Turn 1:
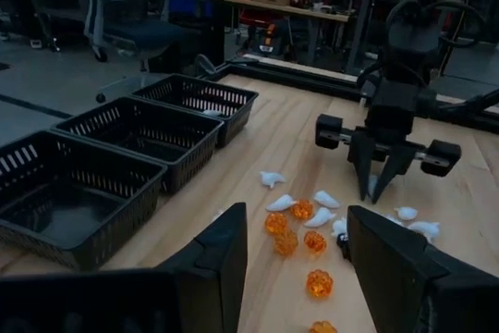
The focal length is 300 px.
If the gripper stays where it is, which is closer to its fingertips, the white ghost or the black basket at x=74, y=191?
The white ghost.

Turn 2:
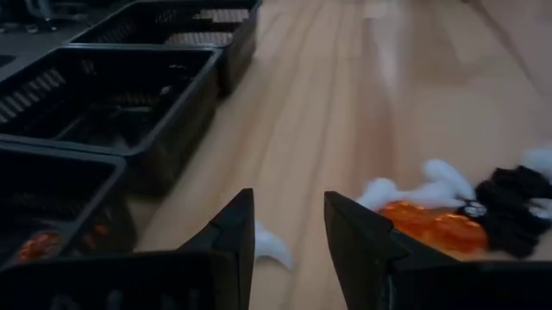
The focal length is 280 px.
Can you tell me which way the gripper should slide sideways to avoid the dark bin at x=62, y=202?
Right.

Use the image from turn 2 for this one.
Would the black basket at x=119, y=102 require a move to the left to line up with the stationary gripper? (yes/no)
No.

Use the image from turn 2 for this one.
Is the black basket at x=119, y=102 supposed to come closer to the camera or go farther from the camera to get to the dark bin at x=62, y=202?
Closer.

